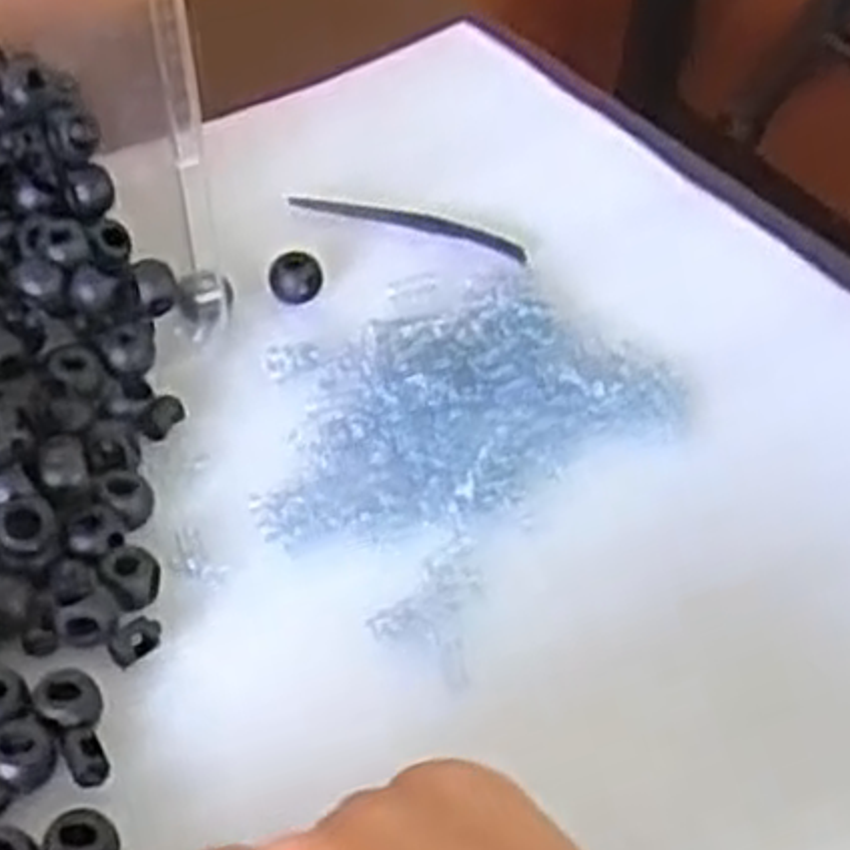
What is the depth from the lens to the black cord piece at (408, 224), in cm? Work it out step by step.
Opposite edges: (286, 197), (529, 257)
Real size across the view ≈ 8.9 cm
Apparent size = sqrt((529 - 286)^2 + (257 - 197)^2) = 250 px
Focal length ≈ 1480 px
Distance = focal length * real size / apparent size = 1480 * 8.9 / 250 = 52.7 cm
